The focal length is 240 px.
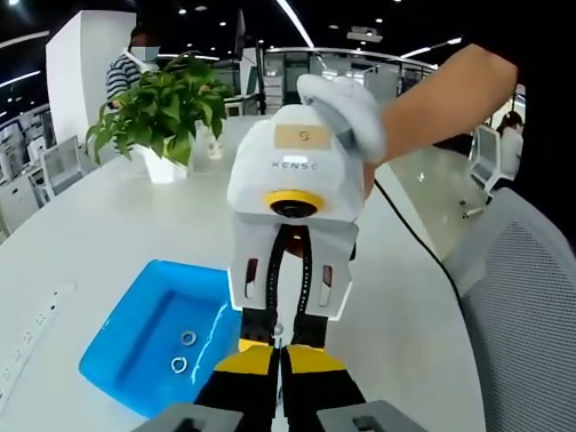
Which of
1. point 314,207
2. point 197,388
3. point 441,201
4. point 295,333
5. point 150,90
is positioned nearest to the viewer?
point 314,207

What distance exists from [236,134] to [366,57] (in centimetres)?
553.1

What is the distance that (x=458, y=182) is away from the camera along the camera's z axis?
2774mm

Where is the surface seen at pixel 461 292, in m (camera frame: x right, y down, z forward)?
(0.272, 0.111, 0.292)

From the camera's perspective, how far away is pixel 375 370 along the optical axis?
19.2 cm

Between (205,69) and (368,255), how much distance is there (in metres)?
0.562

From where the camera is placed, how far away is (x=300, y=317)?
14.5 cm

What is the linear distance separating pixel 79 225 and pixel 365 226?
645mm

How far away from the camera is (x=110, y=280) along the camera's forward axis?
0.289 m

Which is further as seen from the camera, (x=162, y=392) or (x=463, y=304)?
(x=463, y=304)

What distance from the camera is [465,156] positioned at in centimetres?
412.1

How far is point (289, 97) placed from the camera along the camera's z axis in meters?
5.701

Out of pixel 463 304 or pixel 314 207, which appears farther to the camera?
pixel 463 304

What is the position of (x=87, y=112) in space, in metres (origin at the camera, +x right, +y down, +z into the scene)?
(-2.316, -1.299, 1.909)

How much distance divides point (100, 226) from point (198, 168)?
34.5 centimetres

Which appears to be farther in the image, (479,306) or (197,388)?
(479,306)

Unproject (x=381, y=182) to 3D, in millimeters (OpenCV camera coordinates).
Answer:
(240, -90, 589)

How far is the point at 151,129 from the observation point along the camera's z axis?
44.8 cm

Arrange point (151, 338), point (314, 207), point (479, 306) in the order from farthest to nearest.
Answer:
point (479, 306) > point (151, 338) > point (314, 207)

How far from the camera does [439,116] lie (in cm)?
18.5

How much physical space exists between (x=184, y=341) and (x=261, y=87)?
1.959 metres

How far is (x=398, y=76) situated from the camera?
4.800 meters

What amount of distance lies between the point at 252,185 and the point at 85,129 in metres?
3.227
